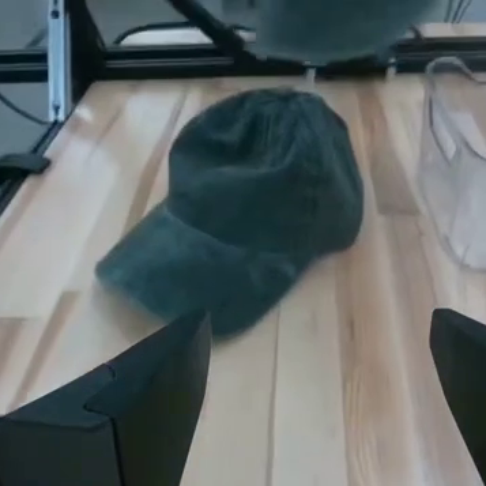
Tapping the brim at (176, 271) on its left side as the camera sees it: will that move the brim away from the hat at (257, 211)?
No
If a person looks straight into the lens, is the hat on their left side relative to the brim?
Yes
